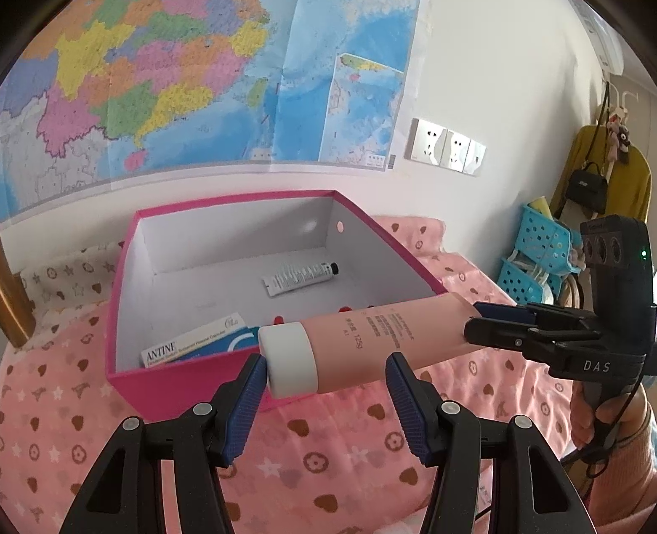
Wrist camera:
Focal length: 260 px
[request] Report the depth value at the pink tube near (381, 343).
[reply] 127mm.
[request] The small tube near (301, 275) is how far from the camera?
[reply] 344mm.
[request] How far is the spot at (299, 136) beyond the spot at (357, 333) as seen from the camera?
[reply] 218mm.
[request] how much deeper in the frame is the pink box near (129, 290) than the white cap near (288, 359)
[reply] 80mm.
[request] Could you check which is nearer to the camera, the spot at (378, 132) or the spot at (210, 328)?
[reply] The spot at (210, 328).
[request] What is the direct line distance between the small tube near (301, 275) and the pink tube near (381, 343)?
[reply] 227mm.
